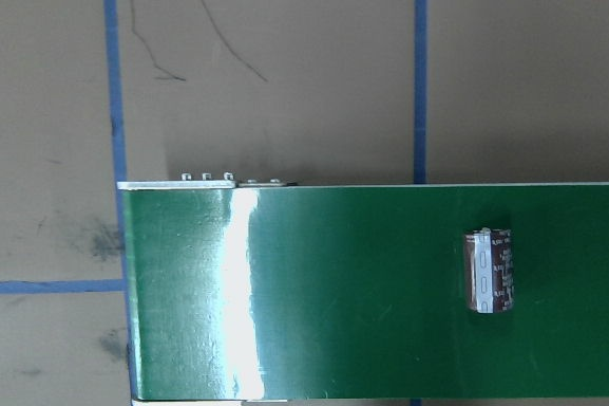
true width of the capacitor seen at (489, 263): 0.03 metres.
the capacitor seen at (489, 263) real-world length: 0.06 metres.
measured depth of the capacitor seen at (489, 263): 0.32 metres.
